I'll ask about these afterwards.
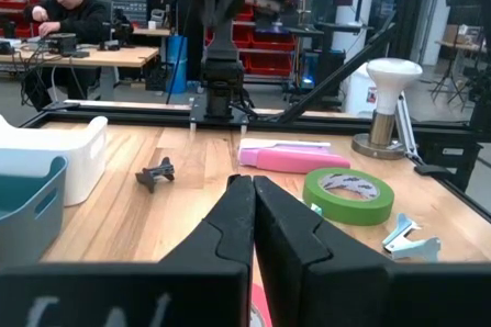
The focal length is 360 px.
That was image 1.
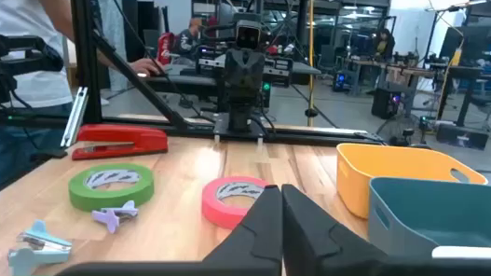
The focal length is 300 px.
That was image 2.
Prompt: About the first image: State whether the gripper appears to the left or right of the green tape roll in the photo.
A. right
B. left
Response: B.

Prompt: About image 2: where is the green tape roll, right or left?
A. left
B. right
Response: A.

